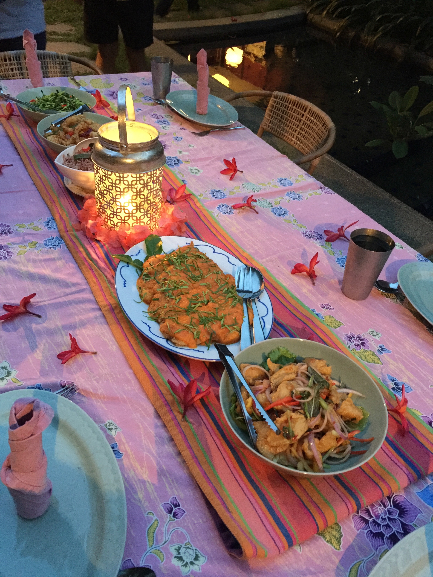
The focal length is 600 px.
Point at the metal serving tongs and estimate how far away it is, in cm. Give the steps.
Location: (235, 385)
Endpoints: (218, 343), (277, 434)
Size in pixels = √((277 - 218)² + (434 - 343)²) = 108 px
True size ≈ 15.9 cm
Distance from the camera = focal length · true size / size in pixels = 600 · 15.9 / 108 = 88.3 cm
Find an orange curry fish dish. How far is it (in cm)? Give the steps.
Location: (191, 298)
Endpoints: (147, 260), (238, 340)
Size in pixels = √((238 - 147)² + (340 - 260)²) = 121 px
True size ≈ 20.5 cm
Distance from the camera = focal length · true size / size in pixels = 600 · 20.5 / 121 = 101.7 cm
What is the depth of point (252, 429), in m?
0.82
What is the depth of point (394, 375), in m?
1.03
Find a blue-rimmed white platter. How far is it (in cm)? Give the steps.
Location: (153, 326)
Endpoints: (115, 281), (272, 318)
Size in pixels = √((272 - 115)² + (318 - 281)²) = 161 px
True size ≈ 28.2 cm
Distance from the camera = focal length · true size / size in pixels = 600 · 28.2 / 161 = 105.1 cm
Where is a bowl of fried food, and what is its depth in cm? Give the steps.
Location: (307, 407)
Endpoints: (224, 373), (381, 444)
Size in pixels = √((381 - 224)² + (444 - 373)²) = 172 px
True size ≈ 24.5 cm
Distance from the camera = focal length · true size / size in pixels = 600 · 24.5 / 172 = 85.5 cm
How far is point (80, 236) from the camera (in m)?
1.24
